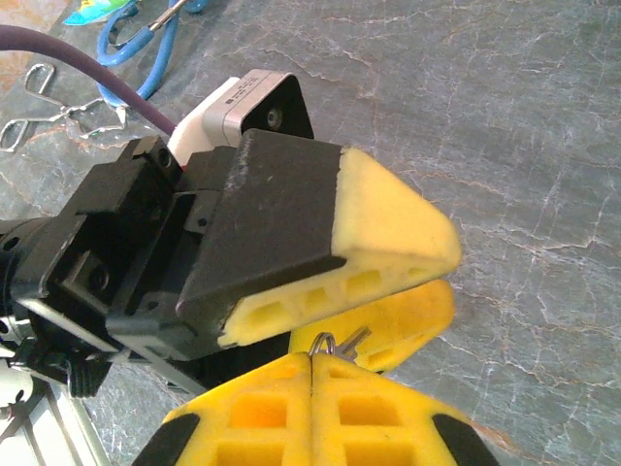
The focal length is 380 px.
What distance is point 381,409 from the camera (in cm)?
7.2

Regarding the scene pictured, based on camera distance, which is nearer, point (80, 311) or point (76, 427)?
point (80, 311)

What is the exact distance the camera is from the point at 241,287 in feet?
0.264

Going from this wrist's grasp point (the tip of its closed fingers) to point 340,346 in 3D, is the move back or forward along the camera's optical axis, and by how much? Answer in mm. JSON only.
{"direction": "forward", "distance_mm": 34}

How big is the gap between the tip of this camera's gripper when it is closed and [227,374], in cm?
4.5

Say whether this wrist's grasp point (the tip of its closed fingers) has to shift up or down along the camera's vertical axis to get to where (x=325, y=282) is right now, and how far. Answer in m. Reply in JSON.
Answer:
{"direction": "up", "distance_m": 0.023}

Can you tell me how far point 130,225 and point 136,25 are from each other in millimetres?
314

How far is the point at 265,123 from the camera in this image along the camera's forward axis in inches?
6.28

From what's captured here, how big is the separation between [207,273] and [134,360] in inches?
1.79

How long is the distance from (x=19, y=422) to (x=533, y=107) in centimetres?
40.9

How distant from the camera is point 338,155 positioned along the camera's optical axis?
0.097 m

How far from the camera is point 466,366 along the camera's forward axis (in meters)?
0.175

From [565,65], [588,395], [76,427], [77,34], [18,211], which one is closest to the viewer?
[588,395]

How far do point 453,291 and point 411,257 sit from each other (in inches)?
4.32

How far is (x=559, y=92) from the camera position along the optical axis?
0.613ft

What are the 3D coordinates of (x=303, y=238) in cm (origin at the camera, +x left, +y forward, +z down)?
(0.2, 8.2, 0.2)

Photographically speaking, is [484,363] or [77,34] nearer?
[484,363]

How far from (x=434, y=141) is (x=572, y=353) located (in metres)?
0.121

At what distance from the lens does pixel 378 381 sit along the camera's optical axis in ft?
0.249

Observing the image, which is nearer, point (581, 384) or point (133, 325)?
point (133, 325)

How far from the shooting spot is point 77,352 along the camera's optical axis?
0.124 metres

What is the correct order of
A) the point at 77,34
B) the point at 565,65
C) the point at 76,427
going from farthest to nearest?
the point at 77,34 → the point at 76,427 → the point at 565,65

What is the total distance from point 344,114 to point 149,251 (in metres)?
0.170

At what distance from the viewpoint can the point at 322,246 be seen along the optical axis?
0.262 ft

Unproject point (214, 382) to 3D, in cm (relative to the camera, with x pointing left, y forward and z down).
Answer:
(3.1, 11.9, 4.8)

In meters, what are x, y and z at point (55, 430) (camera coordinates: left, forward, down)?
(0.189, 0.274, 0.146)

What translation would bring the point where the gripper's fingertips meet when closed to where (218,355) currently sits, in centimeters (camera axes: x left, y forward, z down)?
(3.1, 3.0, 0.6)
